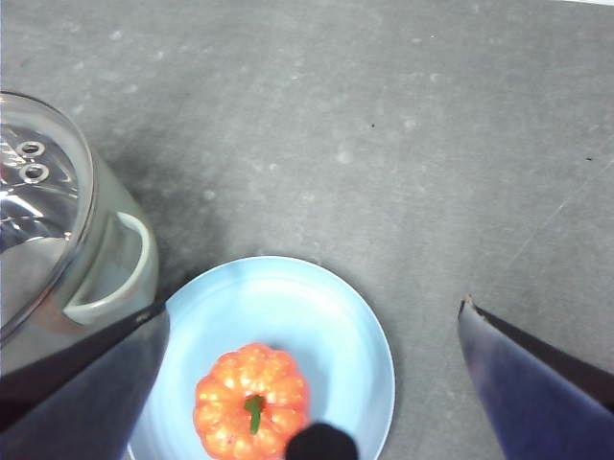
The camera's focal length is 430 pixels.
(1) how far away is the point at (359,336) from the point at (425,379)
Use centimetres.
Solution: 6.0 centimeters.
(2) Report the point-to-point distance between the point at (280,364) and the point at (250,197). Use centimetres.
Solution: 19.0 centimeters.
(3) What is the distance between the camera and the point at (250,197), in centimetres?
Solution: 43.2 centimeters.
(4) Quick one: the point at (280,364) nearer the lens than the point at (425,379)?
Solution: Yes.
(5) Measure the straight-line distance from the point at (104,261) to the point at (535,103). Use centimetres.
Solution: 46.3 centimeters.
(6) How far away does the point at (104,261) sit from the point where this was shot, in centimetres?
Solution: 27.1 centimeters.
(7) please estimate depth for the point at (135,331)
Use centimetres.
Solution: 10.6 centimeters.
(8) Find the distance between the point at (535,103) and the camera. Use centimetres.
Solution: 48.6 centimeters.
